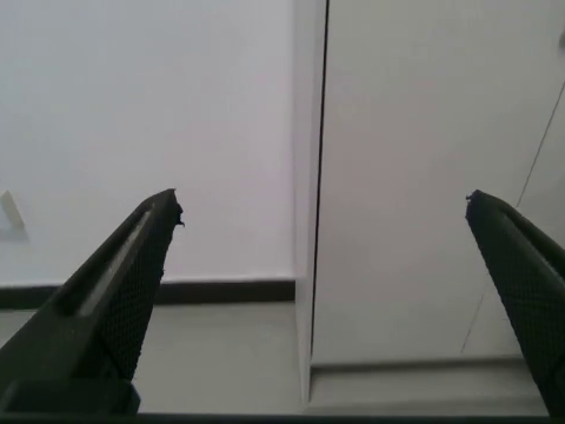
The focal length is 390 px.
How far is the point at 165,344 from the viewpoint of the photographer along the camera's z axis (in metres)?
0.705

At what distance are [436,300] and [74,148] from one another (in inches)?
22.79

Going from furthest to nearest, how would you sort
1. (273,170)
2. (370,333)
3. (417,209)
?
(273,170) → (370,333) → (417,209)

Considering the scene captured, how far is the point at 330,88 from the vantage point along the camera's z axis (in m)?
0.329

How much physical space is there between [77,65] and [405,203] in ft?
1.597

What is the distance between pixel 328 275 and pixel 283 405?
300 mm

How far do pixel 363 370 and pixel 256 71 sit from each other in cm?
52.1

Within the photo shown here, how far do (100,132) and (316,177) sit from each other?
0.392m

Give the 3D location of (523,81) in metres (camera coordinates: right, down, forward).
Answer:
(0.218, -0.118, 0.337)

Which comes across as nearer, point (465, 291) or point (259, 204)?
point (465, 291)

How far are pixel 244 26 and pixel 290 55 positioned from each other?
7.4 centimetres

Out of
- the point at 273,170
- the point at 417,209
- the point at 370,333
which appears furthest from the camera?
the point at 273,170

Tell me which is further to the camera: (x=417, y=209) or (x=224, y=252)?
(x=224, y=252)

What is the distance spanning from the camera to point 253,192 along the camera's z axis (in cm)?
65.5

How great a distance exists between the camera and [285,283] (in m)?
0.752

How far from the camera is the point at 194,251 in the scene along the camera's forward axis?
28.08 inches

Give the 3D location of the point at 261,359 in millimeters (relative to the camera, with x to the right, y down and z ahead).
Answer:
(-38, 265, 682)

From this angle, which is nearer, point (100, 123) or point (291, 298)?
point (100, 123)

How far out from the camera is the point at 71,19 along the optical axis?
51.6 cm

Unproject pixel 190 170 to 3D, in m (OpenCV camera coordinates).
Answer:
(-0.152, -0.069, 0.630)

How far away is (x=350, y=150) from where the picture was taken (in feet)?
1.185

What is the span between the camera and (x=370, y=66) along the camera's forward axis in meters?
0.321

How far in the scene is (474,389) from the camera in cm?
64.3
